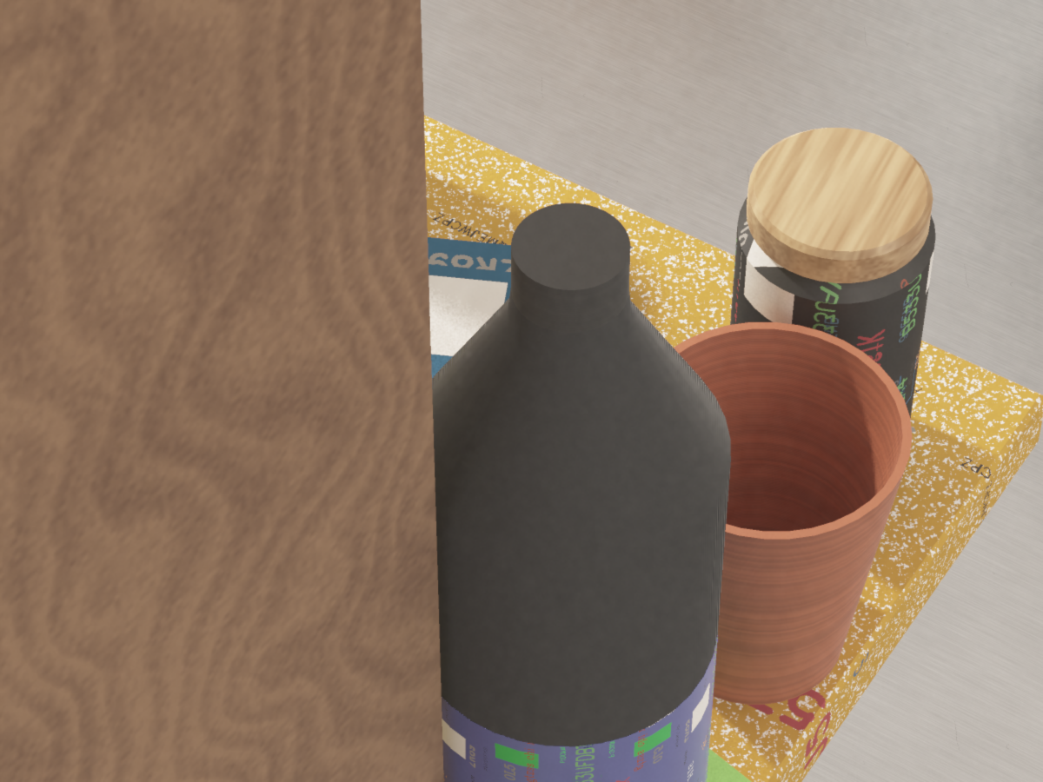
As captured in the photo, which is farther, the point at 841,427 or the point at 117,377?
the point at 841,427

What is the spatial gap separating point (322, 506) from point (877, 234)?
0.325 metres

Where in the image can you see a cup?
(793,475)

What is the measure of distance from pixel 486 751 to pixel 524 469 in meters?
0.114

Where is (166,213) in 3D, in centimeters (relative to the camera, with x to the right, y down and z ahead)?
(-7.4, -3.7, 68.9)

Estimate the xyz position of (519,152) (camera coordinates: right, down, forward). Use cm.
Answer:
(-0.1, -15.8, 220.6)

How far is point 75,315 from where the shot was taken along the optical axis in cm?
68.3

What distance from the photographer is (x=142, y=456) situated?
0.732 metres

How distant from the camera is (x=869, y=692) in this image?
1.921 metres

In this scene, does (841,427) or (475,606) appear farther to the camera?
(841,427)

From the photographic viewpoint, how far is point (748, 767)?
1.106 meters

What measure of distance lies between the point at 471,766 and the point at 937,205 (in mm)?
1282

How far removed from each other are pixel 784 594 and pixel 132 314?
406mm

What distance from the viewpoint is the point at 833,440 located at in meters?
1.109

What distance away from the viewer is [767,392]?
110.8 centimetres

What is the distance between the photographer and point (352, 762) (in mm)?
898

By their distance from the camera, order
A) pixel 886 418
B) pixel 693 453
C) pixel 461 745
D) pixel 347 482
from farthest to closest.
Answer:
pixel 886 418
pixel 461 745
pixel 693 453
pixel 347 482

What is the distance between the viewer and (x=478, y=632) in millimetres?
895
